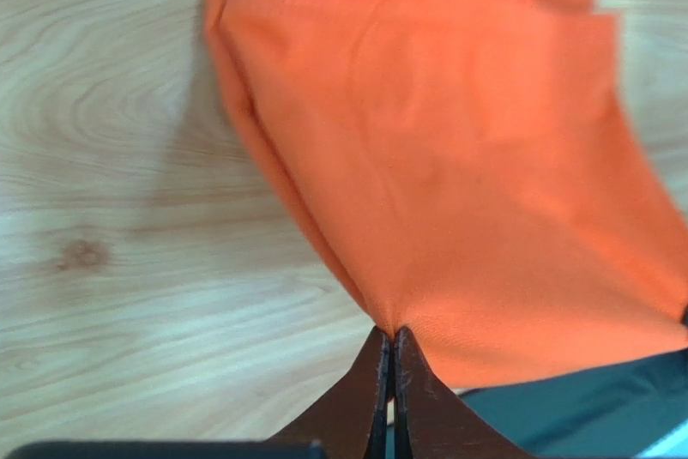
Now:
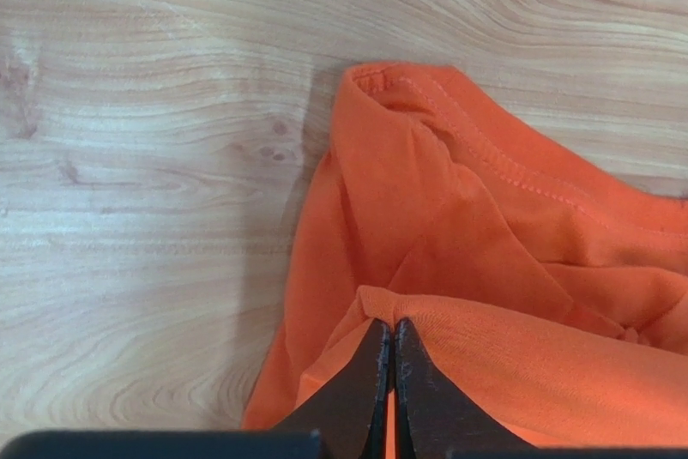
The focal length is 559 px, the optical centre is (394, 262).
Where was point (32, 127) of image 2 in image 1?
out of view
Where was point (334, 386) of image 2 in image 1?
on the gripper
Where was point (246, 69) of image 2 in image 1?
out of view
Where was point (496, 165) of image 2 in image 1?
out of view
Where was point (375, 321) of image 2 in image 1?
on the gripper
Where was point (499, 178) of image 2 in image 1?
out of view
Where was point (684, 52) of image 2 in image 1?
out of view
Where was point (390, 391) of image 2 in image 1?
on the gripper
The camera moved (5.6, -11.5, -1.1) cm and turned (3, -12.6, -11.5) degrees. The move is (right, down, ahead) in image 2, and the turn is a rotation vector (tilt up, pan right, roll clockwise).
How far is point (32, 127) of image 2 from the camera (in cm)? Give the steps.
Same point in image 1: out of view, so can't triangulate
Estimated depth ≈ 19.4 cm
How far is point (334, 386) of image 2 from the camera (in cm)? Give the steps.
Same point in image 1: it moves with the camera, so can't triangulate
Estimated depth ≈ 9.9 cm
